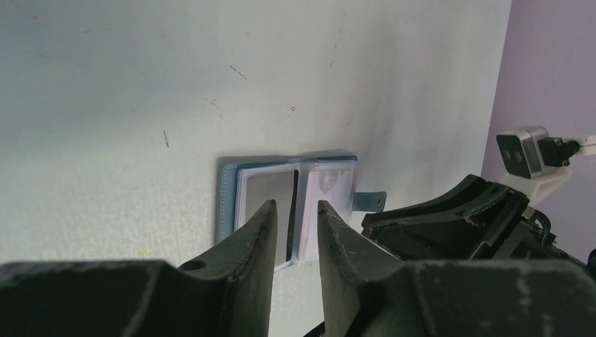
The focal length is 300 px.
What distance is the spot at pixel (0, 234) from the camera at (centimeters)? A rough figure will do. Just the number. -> 14
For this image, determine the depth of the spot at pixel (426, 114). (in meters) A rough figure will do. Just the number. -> 0.41
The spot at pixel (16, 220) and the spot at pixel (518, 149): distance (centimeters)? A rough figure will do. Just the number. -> 35
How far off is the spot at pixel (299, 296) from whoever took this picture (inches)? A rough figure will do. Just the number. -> 12
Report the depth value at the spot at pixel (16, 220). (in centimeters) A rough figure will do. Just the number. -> 15
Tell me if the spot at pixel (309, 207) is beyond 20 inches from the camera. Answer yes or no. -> no
